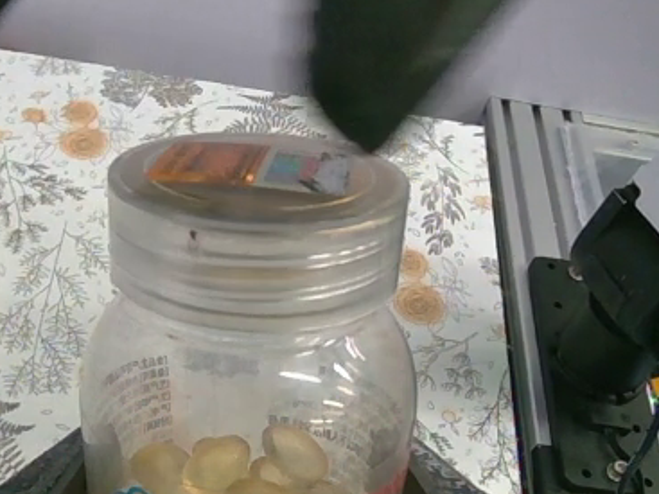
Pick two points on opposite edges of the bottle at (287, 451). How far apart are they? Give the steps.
Actual size ≈ 4.6 cm
Edge pixels: (87, 451), (408, 451)
Size in the image = 408 − 87 = 321 px
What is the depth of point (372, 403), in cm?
10.2
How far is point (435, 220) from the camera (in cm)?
62.8
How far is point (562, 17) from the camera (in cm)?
67.3
